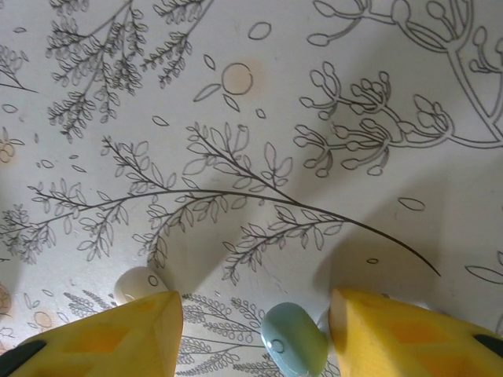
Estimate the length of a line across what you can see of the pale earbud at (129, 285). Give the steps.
Actual size: about 1.5 cm
Edge pixels: (114, 290), (158, 277)
Apparent size = sqrt((158 - 114)^2 + (290 - 277)^2) = 46 px
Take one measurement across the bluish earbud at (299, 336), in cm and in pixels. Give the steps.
Actual size: about 1.5 cm
Edge pixels: (274, 360), (314, 324)
Apparent size = sqrt((314 - 274)^2 + (360 - 324)^2) = 54 px
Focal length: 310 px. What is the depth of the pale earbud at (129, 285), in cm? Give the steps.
Depth = focal length * actual size / apparent size = 310 * 1.5 / 46 = 10.1 cm
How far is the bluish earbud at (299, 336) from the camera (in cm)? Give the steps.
Depth = focal length * actual size / apparent size = 310 * 1.5 / 54 = 8.6 cm
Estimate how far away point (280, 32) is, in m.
0.081
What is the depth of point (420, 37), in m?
0.073
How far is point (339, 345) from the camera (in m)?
0.088
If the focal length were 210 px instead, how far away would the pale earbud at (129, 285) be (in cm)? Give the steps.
Depth = focal length * actual size / apparent size = 210 * 1.5 / 46 = 6.8 cm
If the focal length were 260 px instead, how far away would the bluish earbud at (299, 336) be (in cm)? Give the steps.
Depth = focal length * actual size / apparent size = 260 * 1.5 / 54 = 7.2 cm
